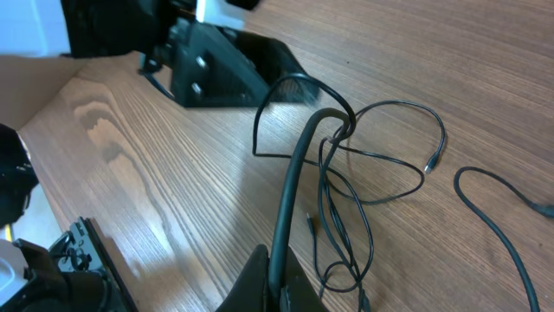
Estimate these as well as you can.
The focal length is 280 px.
Prompt: the depth at the spot at pixel (454, 191)?
[a] 18 cm
[b] 34 cm
Response: b

Prompt: How far does the camera sit from the spot at pixel (461, 199)?
[a] 62 cm
[b] 34 cm
Response: b

Prompt: How far away from the viewer does the spot at pixel (438, 33) sit?
[a] 43 cm
[b] 79 cm
Response: a

Prompt: Which of the spot at pixel (285, 149) and the spot at pixel (163, 74) is at the greater distance from the camera?
[a] the spot at pixel (285, 149)
[b] the spot at pixel (163, 74)
Response: b

Prompt: Estimate the distance from the camera to the spot at pixel (348, 146).
[a] 23 cm
[b] 41 cm
Response: b

